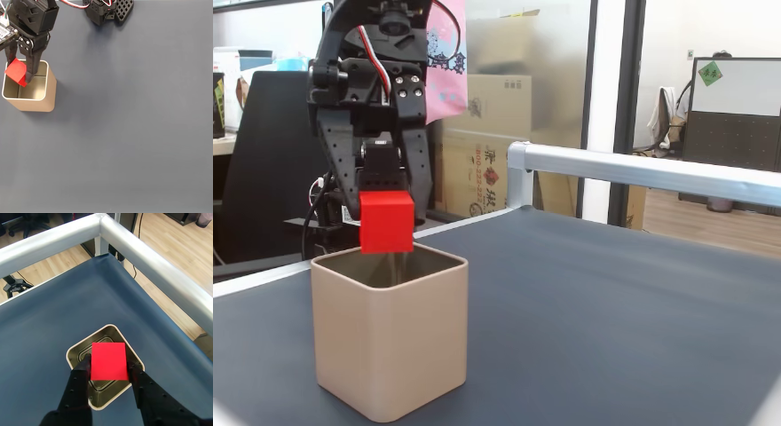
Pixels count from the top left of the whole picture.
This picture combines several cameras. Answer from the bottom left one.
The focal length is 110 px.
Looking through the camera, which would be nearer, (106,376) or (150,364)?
(106,376)

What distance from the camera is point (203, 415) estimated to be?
0.19 metres

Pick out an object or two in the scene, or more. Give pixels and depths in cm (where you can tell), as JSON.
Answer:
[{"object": "red cube", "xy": [108, 360]}, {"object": "container", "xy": [75, 350]}, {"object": "silver metal rail", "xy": [164, 270], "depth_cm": 17.5}]

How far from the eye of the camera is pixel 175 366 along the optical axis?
0.21m

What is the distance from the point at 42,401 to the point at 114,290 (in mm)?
257

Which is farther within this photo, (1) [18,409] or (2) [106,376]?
(1) [18,409]

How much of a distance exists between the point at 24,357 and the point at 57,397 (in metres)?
0.10

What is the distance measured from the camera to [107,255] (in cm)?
28.0

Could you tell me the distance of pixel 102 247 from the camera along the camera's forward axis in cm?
26.2

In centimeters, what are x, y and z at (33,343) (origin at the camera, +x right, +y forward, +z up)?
(-14.4, 21.1, -4.7)

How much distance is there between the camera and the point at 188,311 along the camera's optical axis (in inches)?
6.89

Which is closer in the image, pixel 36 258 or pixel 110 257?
pixel 36 258

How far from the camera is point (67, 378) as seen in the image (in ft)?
0.65

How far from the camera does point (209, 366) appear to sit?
0.21 m

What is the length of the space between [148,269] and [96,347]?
6.20 inches

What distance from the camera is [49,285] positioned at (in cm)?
24.8

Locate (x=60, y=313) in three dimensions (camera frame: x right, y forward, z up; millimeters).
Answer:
(-100, 232, 12)

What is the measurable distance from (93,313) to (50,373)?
0.462 feet
